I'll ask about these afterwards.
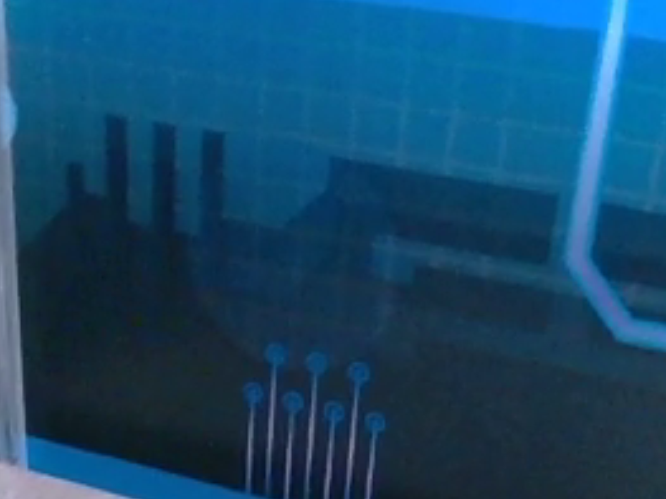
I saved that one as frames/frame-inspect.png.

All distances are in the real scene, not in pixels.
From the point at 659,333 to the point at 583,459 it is 11.6 cm.
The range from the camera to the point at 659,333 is 67.7 cm.
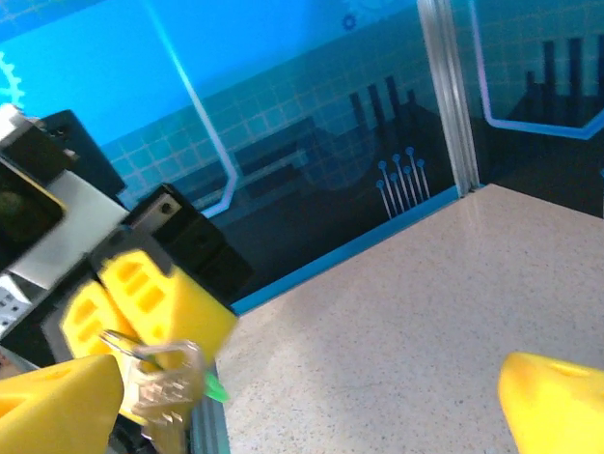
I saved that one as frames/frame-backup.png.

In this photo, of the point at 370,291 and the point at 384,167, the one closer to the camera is the point at 370,291.
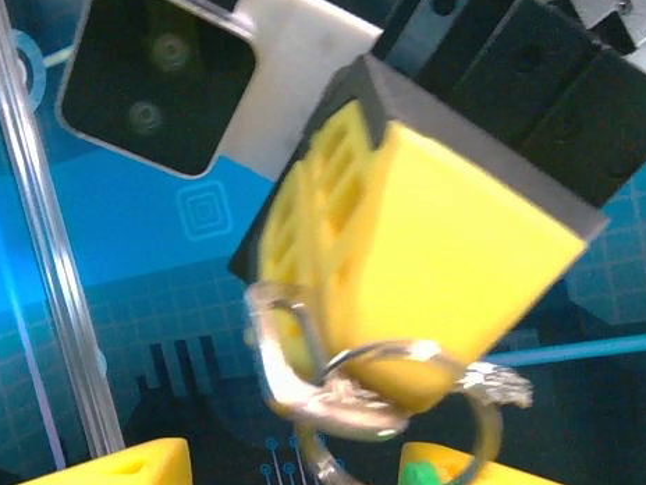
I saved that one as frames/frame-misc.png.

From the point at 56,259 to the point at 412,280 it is 81.8 cm.
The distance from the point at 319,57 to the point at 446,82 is 3.5 cm.
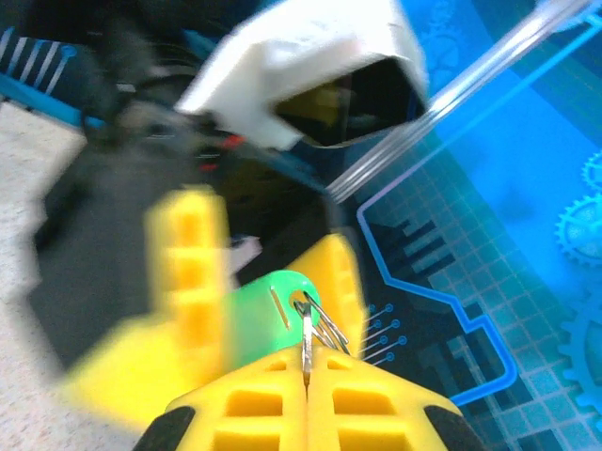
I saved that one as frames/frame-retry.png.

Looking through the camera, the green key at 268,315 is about 11.7 cm away.
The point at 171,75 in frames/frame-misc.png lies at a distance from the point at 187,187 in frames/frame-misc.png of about 63.0 cm.
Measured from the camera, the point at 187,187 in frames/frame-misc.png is 74.4 cm away.
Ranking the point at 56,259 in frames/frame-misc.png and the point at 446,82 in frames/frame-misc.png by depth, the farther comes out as the point at 56,259 in frames/frame-misc.png.
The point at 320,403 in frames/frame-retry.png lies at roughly 6.5 cm from the camera.
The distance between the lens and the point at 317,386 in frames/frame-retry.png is 7.0 cm.
